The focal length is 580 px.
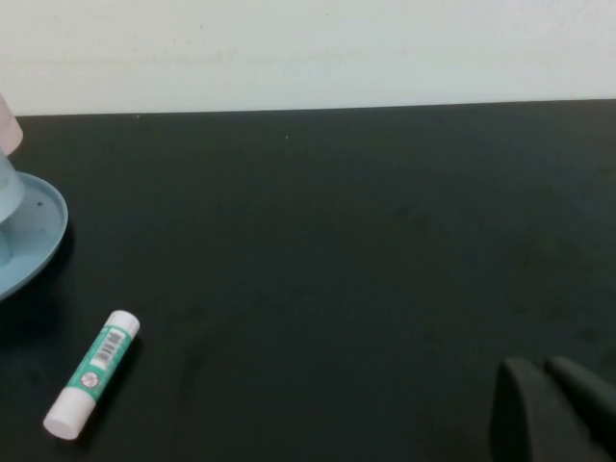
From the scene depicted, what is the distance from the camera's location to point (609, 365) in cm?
35.6

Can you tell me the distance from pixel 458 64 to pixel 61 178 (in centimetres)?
38.8

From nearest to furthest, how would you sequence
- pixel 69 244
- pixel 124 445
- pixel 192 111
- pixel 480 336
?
pixel 124 445, pixel 480 336, pixel 69 244, pixel 192 111

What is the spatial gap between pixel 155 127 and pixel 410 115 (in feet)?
0.825

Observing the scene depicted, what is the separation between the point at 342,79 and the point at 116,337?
354 millimetres

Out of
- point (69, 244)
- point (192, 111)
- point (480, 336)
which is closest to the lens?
point (480, 336)

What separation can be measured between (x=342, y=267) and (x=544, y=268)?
5.68 inches

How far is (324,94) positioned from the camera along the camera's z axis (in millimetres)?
592

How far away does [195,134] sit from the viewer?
1.818 feet

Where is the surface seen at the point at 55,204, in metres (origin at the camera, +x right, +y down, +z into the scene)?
(-0.193, -0.027, 0.461)

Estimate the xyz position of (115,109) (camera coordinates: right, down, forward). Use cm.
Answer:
(-18.6, -13.0, 58.8)

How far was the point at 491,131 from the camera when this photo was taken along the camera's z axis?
56.1cm

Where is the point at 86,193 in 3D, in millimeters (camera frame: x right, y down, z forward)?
(-176, -36, 481)

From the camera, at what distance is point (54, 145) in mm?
536

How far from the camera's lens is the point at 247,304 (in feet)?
1.279

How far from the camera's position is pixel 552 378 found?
0.101 m

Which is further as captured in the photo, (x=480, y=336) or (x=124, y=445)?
(x=480, y=336)

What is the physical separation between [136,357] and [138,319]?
0.102 ft

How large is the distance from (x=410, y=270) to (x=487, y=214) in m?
0.096

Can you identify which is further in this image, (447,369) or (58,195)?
(58,195)

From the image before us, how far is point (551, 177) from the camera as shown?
504mm

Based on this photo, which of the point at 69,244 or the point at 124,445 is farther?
the point at 69,244

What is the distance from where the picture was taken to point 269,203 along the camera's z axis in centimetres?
47.4
